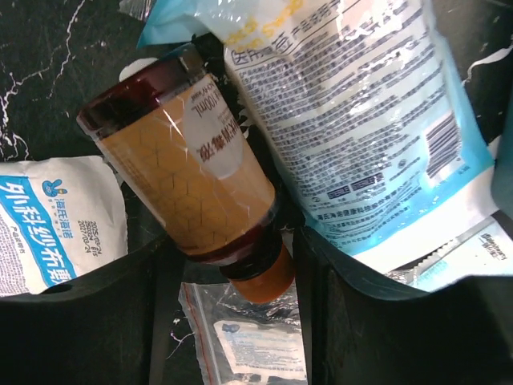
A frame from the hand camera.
<question>If the photo were rotated 180 degrees, which side of the blue-white pouch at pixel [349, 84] would the bottle at pixel [163, 126] be on, right or left? Format: JSON</question>
<answer>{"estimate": "right"}</answer>
<question>If a cursor that belongs on the blue-white pouch sat on the bottle at pixel [163, 126] instead, which way would it be off, left or right? Format: JSON</question>
<answer>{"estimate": "left"}</answer>
